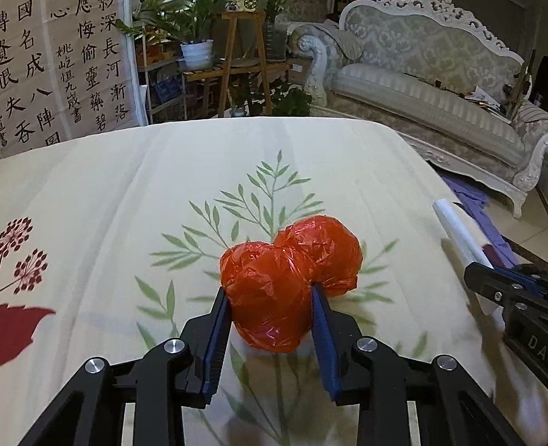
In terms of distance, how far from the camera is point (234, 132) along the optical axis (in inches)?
12.02

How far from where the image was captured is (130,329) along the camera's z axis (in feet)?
0.429

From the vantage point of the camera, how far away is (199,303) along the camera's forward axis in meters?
0.149

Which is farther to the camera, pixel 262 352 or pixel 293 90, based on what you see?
pixel 293 90

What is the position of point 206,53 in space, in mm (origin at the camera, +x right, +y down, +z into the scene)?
(-298, -763, 1023)

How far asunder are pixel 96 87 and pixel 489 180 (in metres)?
2.026

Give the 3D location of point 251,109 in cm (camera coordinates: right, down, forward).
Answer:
(-12.4, -62.7, 141.7)

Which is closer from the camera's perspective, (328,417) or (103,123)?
(328,417)

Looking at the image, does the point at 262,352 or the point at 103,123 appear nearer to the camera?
the point at 262,352

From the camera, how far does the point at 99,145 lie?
0.927 feet

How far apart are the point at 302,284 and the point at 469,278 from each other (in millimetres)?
120

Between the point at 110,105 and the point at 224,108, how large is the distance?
0.544 m

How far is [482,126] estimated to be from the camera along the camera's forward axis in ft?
3.616

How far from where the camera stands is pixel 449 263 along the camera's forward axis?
176 millimetres

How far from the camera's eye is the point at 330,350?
75mm

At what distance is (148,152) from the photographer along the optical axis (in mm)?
269

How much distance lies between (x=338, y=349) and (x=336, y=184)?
0.183m

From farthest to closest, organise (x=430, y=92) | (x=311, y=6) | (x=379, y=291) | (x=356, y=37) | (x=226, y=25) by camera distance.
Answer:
(x=311, y=6)
(x=356, y=37)
(x=430, y=92)
(x=226, y=25)
(x=379, y=291)

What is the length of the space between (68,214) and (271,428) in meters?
0.230

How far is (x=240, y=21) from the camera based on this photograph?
101.9 cm

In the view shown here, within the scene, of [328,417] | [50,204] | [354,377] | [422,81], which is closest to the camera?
[354,377]

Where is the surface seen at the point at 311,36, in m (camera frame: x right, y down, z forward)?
(0.229, -1.111, 1.339)

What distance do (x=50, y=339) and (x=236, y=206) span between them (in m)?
0.169
